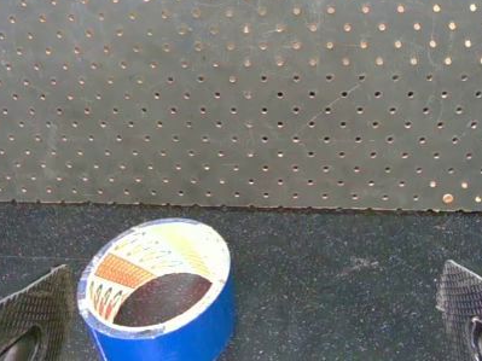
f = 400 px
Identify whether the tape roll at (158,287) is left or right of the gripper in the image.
For the tape roll at (158,287), it's left.
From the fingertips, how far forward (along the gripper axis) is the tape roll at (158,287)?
Roughly 5.2 in.
